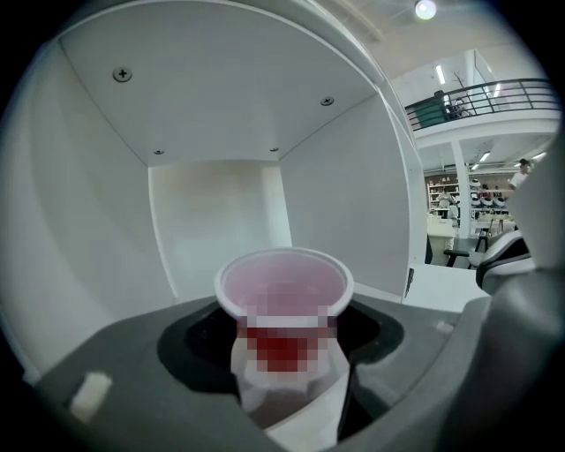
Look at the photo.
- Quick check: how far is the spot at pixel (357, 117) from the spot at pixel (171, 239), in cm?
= 38.1
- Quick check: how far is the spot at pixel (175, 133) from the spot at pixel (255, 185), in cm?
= 22.0
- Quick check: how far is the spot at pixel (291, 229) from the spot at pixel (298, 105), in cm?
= 21.5
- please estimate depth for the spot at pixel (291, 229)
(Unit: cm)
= 27.9
